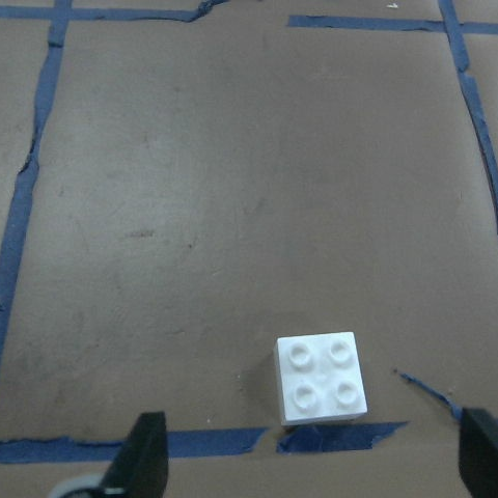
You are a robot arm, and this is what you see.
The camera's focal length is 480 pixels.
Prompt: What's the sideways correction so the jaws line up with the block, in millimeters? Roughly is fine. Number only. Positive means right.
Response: 6

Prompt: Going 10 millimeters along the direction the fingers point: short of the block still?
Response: yep

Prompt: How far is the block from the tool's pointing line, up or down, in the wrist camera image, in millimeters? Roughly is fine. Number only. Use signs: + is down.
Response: -4

